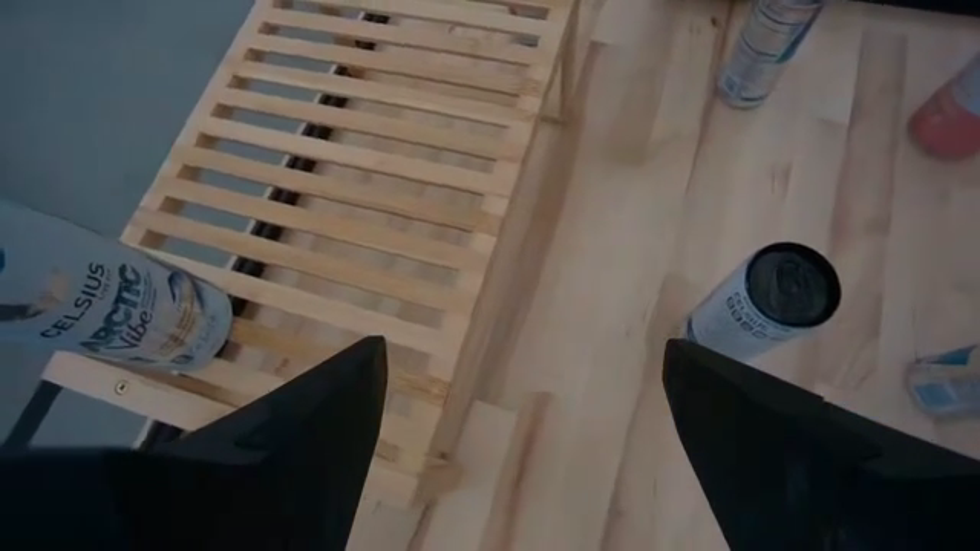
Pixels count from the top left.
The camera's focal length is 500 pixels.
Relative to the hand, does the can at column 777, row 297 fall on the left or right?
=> For the can at column 777, row 297, it's right.
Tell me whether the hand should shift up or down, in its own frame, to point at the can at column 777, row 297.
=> The gripper should go down.
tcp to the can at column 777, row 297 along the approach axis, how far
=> 178 mm.
